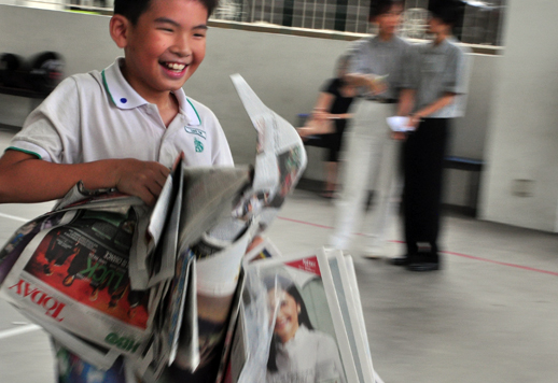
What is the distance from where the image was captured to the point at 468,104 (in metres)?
6.65

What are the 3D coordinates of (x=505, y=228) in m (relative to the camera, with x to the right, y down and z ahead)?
(1.82, 0.30, 5.96)

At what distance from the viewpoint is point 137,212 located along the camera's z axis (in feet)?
3.60

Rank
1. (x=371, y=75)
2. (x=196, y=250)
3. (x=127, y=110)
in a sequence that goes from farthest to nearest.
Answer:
1. (x=371, y=75)
2. (x=127, y=110)
3. (x=196, y=250)

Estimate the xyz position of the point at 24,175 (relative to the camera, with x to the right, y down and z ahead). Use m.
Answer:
(-0.39, -0.02, 1.14)

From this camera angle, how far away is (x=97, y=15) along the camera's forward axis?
8944 mm

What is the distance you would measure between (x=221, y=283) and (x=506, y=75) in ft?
17.5

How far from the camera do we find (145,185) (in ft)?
3.51

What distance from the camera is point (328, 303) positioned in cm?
115

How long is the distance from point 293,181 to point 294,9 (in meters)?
6.88

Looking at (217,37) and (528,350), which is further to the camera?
(217,37)

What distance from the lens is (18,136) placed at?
3.90 feet

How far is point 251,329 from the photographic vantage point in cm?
111

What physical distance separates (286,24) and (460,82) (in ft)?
12.4

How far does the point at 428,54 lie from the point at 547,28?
192cm

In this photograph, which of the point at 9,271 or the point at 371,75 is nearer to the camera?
the point at 9,271

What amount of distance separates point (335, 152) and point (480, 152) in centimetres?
133

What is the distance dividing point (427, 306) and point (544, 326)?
578 millimetres

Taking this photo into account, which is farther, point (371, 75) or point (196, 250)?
point (371, 75)

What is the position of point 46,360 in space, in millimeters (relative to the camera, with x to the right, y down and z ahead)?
(-900, 658, 2865)

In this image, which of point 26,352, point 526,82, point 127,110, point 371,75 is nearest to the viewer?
point 127,110

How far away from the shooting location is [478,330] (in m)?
3.57

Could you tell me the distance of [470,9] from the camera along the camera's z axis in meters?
6.76
